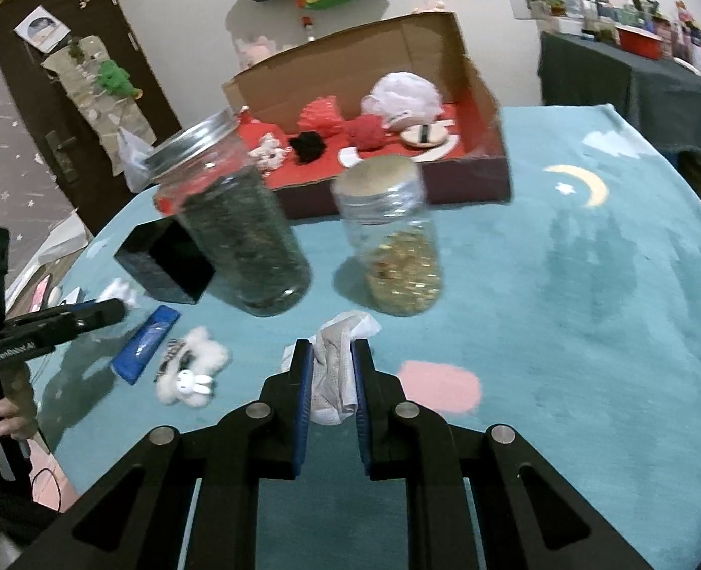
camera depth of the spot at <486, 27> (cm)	78.4
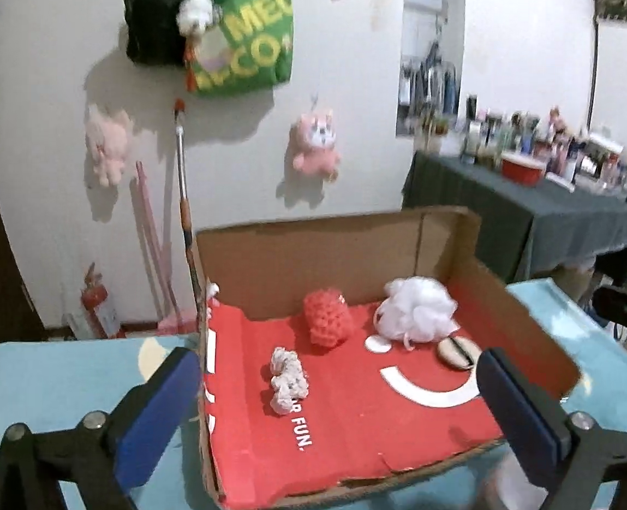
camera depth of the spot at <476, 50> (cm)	110.2
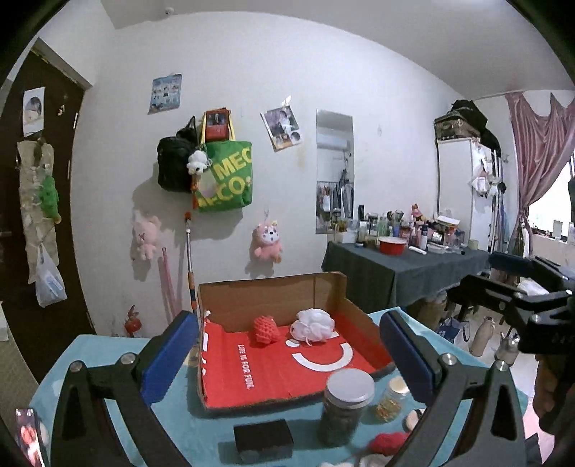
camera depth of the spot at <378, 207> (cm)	155.8
